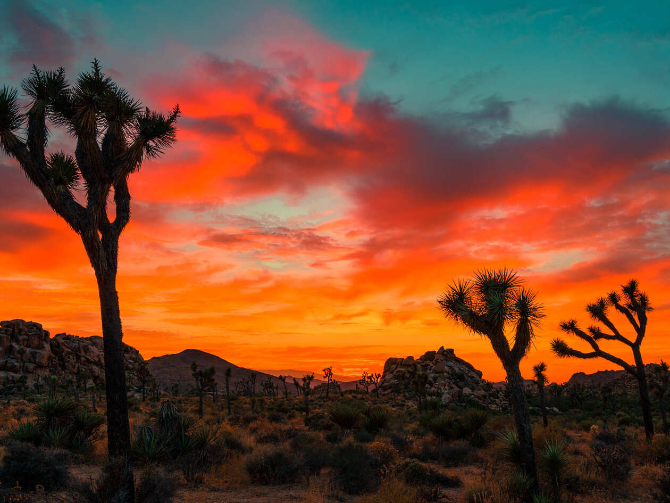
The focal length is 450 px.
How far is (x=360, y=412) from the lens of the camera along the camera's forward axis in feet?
80.9

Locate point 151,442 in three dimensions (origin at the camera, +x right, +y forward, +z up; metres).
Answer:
(-5.62, 14.28, -5.92)

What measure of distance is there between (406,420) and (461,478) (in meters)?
20.1

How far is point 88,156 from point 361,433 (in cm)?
1776

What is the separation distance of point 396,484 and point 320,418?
69.7 feet

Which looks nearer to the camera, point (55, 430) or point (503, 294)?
point (503, 294)

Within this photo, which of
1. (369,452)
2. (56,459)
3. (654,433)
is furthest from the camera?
(654,433)

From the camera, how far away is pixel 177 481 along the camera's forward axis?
510 inches

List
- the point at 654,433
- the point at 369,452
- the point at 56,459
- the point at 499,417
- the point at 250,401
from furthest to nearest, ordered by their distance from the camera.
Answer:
the point at 250,401 → the point at 499,417 → the point at 654,433 → the point at 369,452 → the point at 56,459

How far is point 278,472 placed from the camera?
13731mm

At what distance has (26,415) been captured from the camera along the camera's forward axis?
29.8m

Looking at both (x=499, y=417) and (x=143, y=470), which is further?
(x=499, y=417)

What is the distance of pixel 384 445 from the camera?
637 inches

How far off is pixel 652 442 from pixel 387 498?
13307mm

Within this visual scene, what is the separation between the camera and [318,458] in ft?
49.2

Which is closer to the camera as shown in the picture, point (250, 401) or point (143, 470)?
point (143, 470)

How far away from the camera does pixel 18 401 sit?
171 feet

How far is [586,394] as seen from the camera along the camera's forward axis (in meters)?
75.9

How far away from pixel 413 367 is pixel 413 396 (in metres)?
17.8

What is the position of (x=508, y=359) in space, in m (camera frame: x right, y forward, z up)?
(5.18, 13.05, -3.20)

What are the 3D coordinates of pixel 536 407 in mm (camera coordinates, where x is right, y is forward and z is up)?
(27542, 59669, -21288)

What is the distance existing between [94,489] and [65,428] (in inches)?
264

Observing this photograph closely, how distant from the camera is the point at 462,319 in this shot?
13614 millimetres
